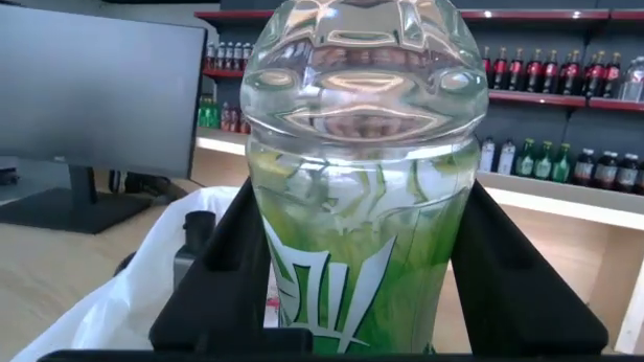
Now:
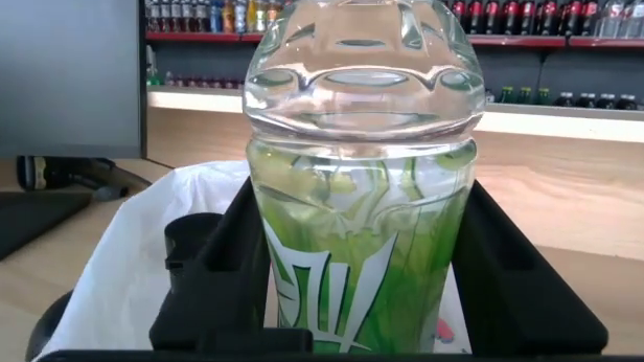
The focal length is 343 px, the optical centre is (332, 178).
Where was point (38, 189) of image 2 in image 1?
[120, 192]
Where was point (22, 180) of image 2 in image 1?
[111, 185]
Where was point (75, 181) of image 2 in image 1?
[144, 189]
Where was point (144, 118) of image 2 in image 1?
[189, 154]
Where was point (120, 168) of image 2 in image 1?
[174, 185]
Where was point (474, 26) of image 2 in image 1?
[497, 82]
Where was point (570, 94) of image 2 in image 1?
[591, 151]
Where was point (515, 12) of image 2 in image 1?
[538, 71]
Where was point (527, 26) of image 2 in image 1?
[549, 85]
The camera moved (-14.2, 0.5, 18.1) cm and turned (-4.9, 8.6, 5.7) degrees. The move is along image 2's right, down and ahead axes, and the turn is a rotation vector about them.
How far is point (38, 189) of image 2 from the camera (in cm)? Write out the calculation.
Same point in image 1: (120, 192)
Lens distortion: small
Without the rotation = (120, 192) rotated by (4.9, -8.6, -5.7) degrees = (43, 189)
Disparity in x = 43 − 38 = 5 px, too small to triangulate
Depth by eye ≈ 56.4 cm
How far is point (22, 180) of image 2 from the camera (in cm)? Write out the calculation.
Same point in image 1: (111, 185)
Lens distortion: small
Without the rotation = (111, 185) rotated by (4.9, -8.6, -5.7) degrees = (31, 182)
Disparity in x = 31 − 22 = 9 px, too small to triangulate
Depth by eye ≈ 55.9 cm
